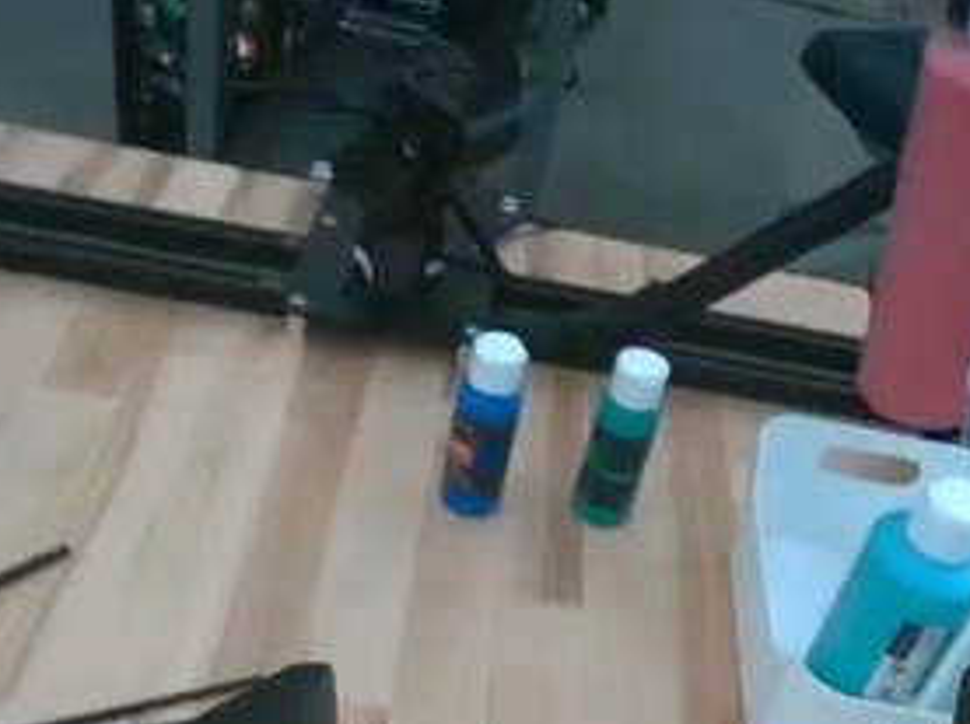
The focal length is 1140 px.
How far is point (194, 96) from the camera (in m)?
1.906
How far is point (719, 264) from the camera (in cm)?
69.2
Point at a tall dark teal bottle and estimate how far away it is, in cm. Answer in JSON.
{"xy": [625, 421], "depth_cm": 58.1}
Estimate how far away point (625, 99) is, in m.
3.128
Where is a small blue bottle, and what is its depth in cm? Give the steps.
Location: (922, 575)
Endpoints: (858, 561), (969, 620)
Span in pixels = √((969 - 858)² + (620 - 561)²) = 126 px
Actual span ≈ 4.7 cm
Depth = focal length · actual span / span in pixels = 1140 · 4.7 / 126 = 42.5 cm
